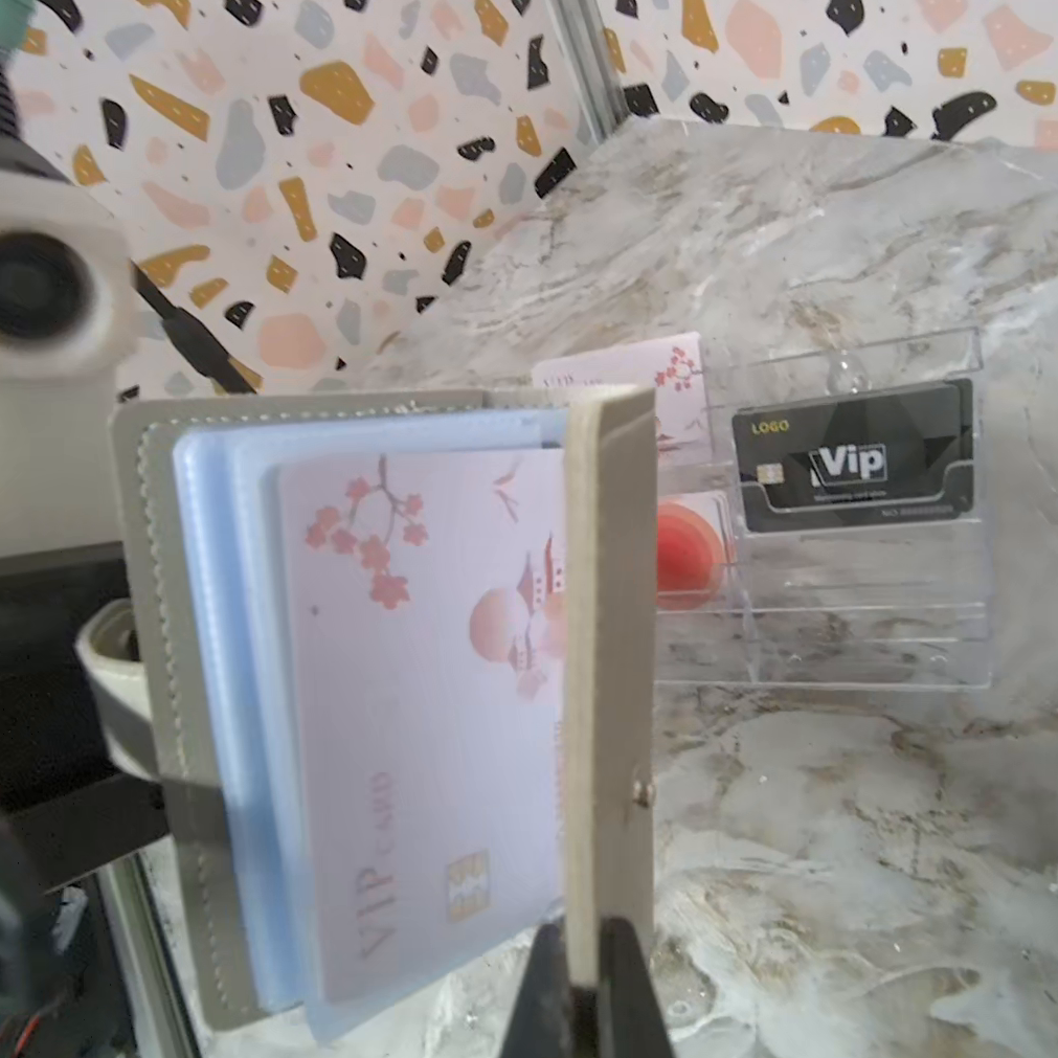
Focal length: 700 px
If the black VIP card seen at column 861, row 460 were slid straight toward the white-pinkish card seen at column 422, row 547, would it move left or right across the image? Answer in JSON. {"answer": "left"}
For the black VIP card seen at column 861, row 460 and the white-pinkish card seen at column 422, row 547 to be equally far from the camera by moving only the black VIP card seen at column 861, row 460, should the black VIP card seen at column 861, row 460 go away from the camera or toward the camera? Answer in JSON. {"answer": "toward the camera"}
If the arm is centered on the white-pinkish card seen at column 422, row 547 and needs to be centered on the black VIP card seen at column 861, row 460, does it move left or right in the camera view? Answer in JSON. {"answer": "right"}
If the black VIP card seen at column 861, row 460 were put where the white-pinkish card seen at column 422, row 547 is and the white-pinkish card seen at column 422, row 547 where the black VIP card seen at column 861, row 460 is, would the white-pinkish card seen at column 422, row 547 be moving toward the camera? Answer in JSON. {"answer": "no"}
